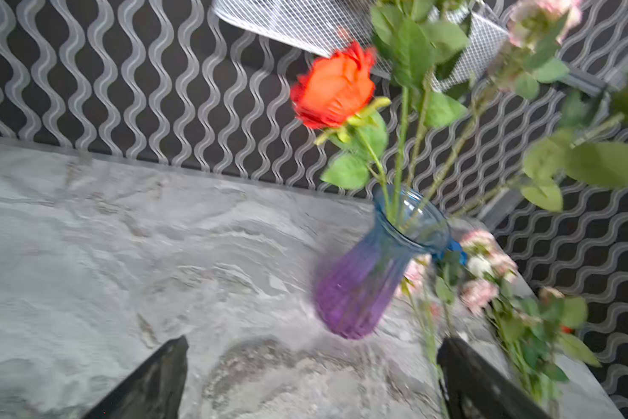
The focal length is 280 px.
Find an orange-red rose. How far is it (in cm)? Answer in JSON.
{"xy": [332, 92], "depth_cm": 23.3}
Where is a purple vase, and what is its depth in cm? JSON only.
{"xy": [355, 291], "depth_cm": 39.8}
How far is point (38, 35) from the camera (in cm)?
43.6
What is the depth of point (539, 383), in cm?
48.0
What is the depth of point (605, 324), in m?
0.593
